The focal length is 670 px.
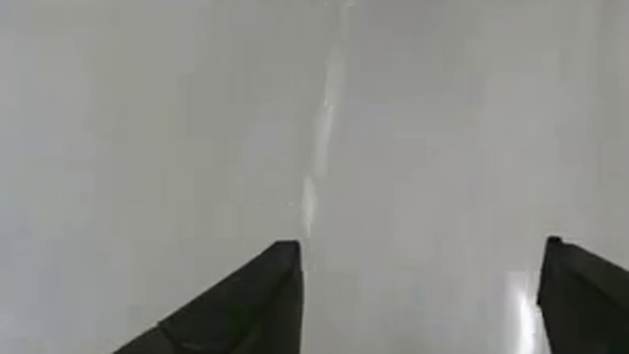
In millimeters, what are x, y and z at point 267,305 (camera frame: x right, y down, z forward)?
(-5, 15, 82)

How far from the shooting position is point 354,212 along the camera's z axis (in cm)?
22.7

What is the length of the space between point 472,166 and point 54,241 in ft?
0.48

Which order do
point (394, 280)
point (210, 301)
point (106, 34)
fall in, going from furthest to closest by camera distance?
1. point (106, 34)
2. point (394, 280)
3. point (210, 301)

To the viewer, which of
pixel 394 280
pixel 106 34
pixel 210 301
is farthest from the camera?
pixel 106 34

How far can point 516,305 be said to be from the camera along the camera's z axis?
214 mm

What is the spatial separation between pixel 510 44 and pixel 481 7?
0.059ft

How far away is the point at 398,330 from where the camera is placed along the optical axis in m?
0.22

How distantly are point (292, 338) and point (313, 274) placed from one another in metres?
0.13

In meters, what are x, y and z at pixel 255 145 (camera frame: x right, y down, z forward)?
(-0.020, -0.011, 0.237)

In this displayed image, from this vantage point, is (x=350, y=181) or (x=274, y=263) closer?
(x=274, y=263)

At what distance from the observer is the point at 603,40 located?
23.3 centimetres

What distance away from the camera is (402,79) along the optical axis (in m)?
0.24

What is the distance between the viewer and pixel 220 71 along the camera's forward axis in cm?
24.6

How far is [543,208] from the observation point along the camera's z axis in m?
0.22

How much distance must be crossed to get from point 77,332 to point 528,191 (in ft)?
0.52

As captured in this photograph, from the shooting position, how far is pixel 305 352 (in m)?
0.22

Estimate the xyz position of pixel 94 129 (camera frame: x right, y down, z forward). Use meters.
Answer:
(-0.078, -0.017, 0.245)

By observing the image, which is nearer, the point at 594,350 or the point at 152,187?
the point at 594,350

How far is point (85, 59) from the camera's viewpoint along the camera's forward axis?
0.831 ft

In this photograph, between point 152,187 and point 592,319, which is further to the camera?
point 152,187

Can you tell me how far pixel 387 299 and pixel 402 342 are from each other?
0.01 meters

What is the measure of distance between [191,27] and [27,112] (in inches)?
2.61
